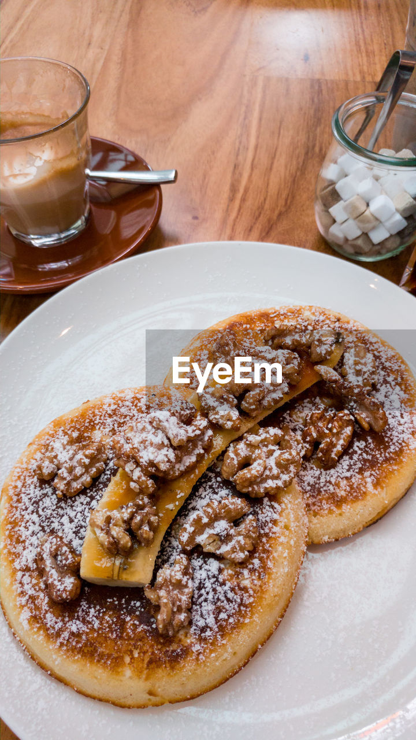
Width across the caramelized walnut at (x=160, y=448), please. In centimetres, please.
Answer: About 2.5 cm.
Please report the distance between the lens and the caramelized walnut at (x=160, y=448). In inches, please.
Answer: About 10.3 in.
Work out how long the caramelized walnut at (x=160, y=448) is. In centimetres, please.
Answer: About 3.6 cm.
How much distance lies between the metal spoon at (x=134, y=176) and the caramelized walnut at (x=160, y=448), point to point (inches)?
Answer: About 7.0 in.
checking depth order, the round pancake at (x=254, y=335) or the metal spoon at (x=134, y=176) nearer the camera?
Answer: The round pancake.
